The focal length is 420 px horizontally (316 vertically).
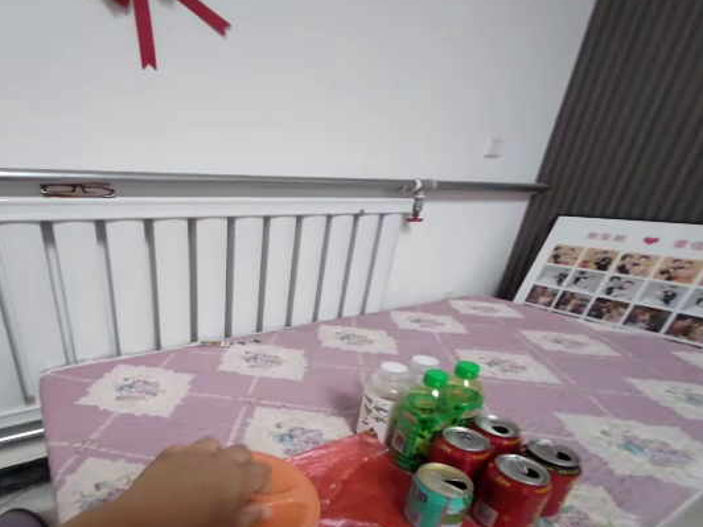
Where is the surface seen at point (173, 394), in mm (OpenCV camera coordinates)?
(-344, 337, 722)

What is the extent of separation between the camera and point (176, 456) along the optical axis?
0.268 metres

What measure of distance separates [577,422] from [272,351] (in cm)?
61.0

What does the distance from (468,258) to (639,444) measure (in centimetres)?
108.3

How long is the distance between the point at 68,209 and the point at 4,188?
113mm

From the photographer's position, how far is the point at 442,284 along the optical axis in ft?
5.673

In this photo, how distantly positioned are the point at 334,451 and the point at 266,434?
11.9 cm

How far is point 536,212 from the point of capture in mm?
1896

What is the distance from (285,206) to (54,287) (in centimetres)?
59.3

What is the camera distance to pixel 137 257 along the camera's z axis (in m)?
0.846

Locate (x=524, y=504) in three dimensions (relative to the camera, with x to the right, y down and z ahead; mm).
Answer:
(192, 365, 498)

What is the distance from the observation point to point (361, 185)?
4.057 ft

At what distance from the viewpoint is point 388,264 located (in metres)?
1.412

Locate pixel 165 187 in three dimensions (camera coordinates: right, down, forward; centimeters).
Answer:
(-40.3, -22.2, 86.5)

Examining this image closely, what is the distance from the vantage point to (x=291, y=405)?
74.2 cm

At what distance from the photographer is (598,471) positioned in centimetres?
68.6

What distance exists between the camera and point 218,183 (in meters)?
0.955
